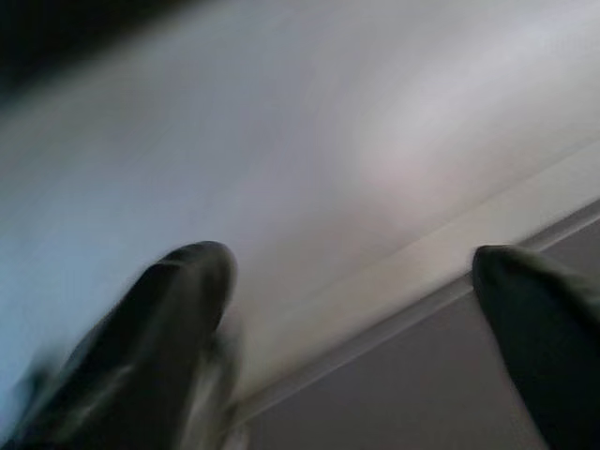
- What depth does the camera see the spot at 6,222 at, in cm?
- 69.5 cm.
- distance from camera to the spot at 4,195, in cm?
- 70.0 cm.
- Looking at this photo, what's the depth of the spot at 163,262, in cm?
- 7.6 cm.
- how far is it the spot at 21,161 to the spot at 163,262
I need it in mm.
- 808 mm.
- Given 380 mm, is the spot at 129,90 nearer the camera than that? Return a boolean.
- False
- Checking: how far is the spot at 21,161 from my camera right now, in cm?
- 70.6 cm.
